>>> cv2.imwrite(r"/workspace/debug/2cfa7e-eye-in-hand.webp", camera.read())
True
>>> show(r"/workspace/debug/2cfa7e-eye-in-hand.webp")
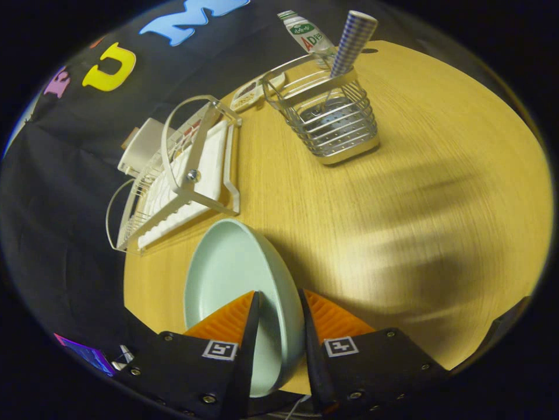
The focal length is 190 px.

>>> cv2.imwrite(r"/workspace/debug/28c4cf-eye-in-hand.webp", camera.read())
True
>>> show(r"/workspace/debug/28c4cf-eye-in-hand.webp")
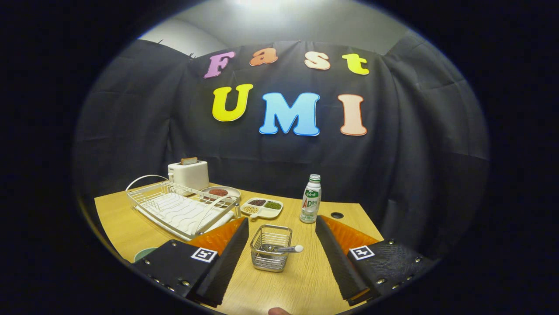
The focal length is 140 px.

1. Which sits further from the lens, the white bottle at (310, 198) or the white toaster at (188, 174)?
the white toaster
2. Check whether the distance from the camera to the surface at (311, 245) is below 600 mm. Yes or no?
yes
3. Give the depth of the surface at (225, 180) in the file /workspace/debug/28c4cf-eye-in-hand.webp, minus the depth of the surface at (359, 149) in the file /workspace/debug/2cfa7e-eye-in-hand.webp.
682 mm
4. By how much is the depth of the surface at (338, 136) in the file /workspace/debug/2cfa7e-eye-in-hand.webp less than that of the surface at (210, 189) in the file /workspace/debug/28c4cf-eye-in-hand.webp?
489 mm
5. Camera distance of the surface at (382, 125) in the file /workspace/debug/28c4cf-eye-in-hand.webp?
~683 mm
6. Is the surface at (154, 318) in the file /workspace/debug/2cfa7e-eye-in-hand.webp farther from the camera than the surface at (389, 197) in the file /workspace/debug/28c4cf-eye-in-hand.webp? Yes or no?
no
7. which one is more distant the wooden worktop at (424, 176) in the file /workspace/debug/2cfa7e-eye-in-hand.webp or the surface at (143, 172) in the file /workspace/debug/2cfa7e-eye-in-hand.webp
the surface at (143, 172) in the file /workspace/debug/2cfa7e-eye-in-hand.webp
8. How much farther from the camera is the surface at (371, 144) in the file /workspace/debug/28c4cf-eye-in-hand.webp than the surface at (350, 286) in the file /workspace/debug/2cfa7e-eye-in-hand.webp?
573 mm
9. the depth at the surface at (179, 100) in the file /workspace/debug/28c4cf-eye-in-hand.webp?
~806 mm
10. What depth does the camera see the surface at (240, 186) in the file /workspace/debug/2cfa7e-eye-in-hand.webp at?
~270 mm
